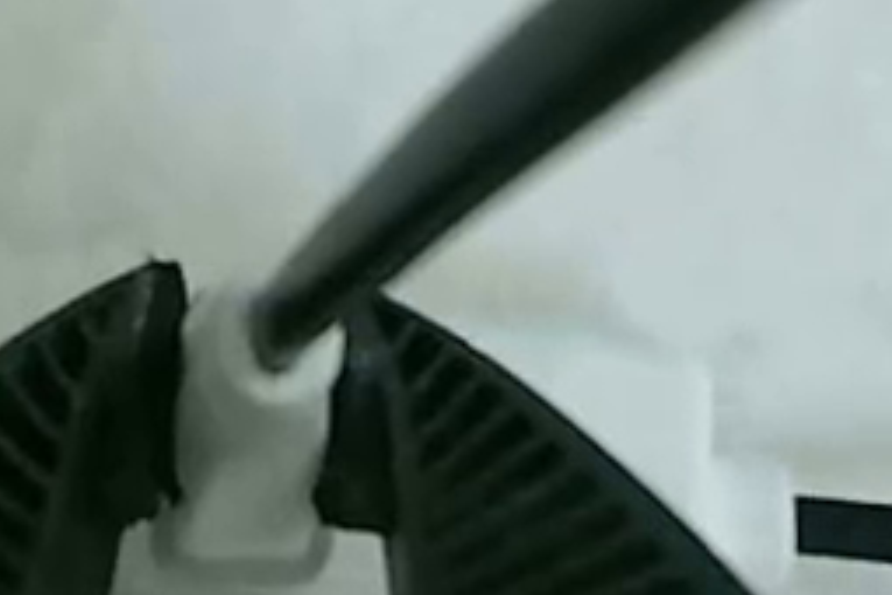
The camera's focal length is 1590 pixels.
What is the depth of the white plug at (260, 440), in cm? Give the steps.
Real size ≈ 1.2 cm
Edge pixels: (176, 429), (325, 450)
Size in pixels = √((325 − 176)² + (450 − 429)²) = 150 px
Distance = focal length × real size / size in pixels = 1590 × 1.2 / 150 = 12.7 cm
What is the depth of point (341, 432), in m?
0.120
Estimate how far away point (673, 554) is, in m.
0.097
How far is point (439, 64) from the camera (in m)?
0.166
